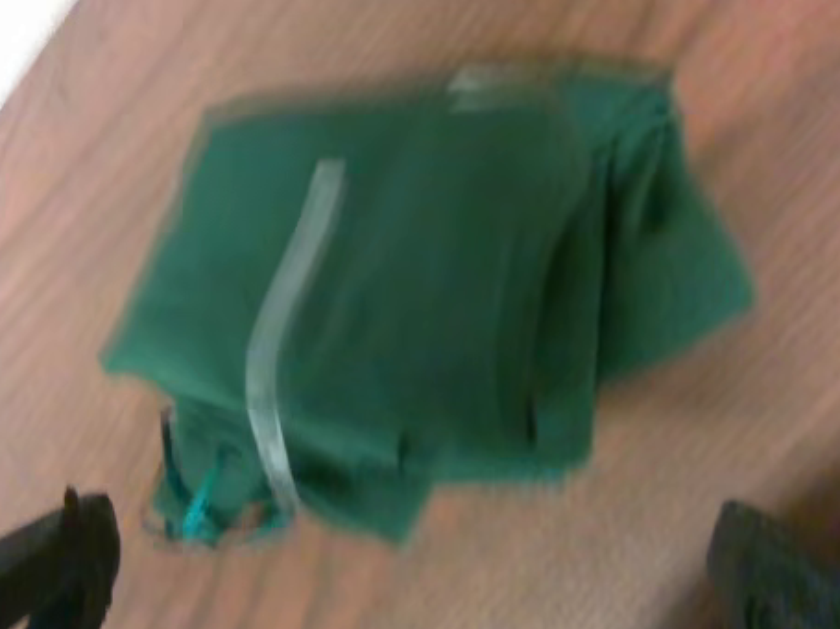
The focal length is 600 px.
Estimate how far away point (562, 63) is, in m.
0.206
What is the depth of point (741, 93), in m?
0.182
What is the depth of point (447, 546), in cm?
19.6
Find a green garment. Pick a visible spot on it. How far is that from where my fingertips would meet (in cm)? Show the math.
Where the fingertips would meet: at (412, 545), depth: about 9.5 cm
Green garment: at (527, 270), depth: about 14.7 cm
Forward = object depth - fingertip depth = 14.7 - 9.5 = 5.2 cm
Right of the fingertips: about 2.8 cm
Down from the fingertips: about -4.8 cm
Total distance = sqrt(forward^2 + right^2 + down^2) = sqrt(5.2^2 + 2.8^2 + (-4.8)^2) = 7.6 cm
